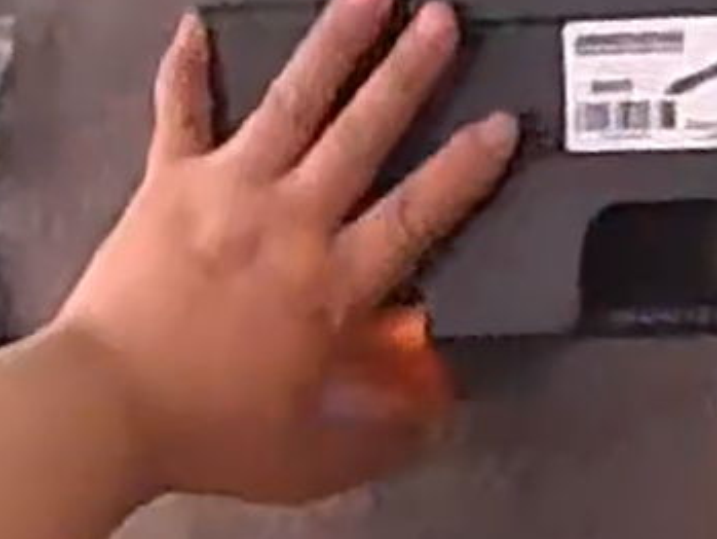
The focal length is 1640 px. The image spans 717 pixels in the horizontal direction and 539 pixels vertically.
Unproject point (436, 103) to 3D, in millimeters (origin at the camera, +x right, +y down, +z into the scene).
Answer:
(24, -51, 507)

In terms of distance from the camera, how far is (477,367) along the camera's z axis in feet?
1.82

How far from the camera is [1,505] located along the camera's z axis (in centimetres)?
45.2

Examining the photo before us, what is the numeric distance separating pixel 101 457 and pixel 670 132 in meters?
0.19

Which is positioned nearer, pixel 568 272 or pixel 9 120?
pixel 568 272

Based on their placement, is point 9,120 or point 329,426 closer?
point 329,426

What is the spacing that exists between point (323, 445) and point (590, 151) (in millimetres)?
123

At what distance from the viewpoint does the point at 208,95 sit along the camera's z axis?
0.53m

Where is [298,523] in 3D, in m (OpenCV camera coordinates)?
(-0.021, 0.090, 0.592)

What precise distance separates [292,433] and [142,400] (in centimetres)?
4.9

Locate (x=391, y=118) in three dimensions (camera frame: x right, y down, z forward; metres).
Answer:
(0.010, -0.046, 0.505)

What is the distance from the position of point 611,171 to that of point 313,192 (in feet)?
0.30

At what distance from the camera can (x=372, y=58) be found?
505mm

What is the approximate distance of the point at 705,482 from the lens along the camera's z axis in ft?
1.80

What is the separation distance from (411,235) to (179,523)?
0.17 meters

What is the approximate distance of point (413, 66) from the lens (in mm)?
504

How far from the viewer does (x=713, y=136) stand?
0.49m

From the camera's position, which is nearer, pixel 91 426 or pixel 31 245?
pixel 91 426

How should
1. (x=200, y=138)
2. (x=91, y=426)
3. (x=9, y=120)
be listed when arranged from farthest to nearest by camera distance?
1. (x=9, y=120)
2. (x=200, y=138)
3. (x=91, y=426)

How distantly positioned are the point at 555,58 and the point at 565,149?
28mm

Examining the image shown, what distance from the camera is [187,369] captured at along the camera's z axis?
0.49 meters

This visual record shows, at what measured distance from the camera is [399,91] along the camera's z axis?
50.5cm

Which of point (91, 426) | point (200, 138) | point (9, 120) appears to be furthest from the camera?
point (9, 120)
